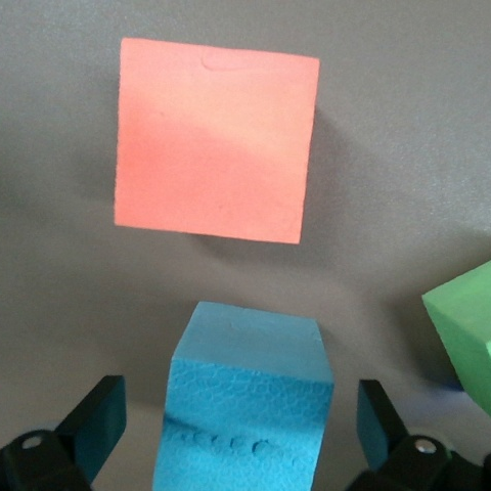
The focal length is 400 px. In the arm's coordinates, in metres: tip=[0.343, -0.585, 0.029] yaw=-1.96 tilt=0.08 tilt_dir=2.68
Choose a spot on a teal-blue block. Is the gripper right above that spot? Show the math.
Teal-blue block: pixel (243, 399)
Spot straight below the gripper: (242, 399)
Gap right in the image ≈ 0.002 m
Gap up in the image ≈ 0.016 m
Image right, in the arm's axes = (cos(yaw), sin(yaw)) = (cos(-1.96), sin(-1.96)) = (-0.379, -0.925)
Image up, in the arm's axes = (-sin(yaw), cos(yaw)) = (0.925, -0.379)
Move = gap right · image right + gap up · image up = 0.002 · (-0.379, -0.925) + 0.016 · (0.925, -0.379) = (0.014, -0.008) m
Target = tip + move = (0.343, -0.585) + (0.014, -0.008) = (0.357, -0.593) m
Length of the move = √(0.014² + (-0.008)²) = 0.016 m
Lined up (within 0.02 m)? 0.016 < 0.02, so yes
